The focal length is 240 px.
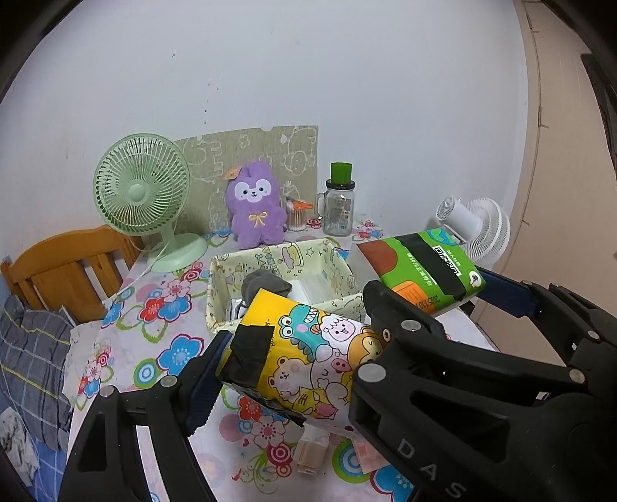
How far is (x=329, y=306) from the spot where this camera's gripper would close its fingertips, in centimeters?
14.1

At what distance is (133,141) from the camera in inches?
11.51

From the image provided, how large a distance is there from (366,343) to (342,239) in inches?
20.60

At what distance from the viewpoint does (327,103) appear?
1.754ft

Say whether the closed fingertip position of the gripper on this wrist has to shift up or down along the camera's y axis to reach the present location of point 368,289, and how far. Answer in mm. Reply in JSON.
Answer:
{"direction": "up", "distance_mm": 25}

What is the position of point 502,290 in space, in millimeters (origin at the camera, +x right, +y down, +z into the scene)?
(112, 12, 105)

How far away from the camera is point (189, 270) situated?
497mm

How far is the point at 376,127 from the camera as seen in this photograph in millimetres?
601

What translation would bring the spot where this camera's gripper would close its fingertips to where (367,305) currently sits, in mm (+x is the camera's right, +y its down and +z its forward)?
(28, -17, -15)

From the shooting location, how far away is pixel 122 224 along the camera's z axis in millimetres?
364

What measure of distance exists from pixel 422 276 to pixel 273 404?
0.09 metres

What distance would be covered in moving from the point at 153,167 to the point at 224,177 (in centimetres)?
26.3

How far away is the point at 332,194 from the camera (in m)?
0.56

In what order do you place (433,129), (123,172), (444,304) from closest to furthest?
(444,304)
(123,172)
(433,129)

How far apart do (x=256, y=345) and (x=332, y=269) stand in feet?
0.93

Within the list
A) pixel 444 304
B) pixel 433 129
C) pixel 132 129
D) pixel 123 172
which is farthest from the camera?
pixel 433 129

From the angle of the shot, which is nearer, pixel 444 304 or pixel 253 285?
pixel 444 304

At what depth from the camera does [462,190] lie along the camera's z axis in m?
0.80

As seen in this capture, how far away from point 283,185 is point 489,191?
3.098 ft

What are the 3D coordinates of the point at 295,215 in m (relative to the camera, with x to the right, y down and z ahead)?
(-0.042, -0.144, 0.619)

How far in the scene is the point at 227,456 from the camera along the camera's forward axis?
0.643 feet

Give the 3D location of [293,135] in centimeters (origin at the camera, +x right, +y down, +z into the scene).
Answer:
(-4.8, -36.5, 56.9)

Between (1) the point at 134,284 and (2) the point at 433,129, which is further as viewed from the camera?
(2) the point at 433,129

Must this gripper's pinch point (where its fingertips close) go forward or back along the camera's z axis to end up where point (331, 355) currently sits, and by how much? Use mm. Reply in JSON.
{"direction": "back", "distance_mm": 39}

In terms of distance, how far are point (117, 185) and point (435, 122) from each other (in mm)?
922

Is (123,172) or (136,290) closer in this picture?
(123,172)

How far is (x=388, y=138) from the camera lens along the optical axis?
24.71 inches
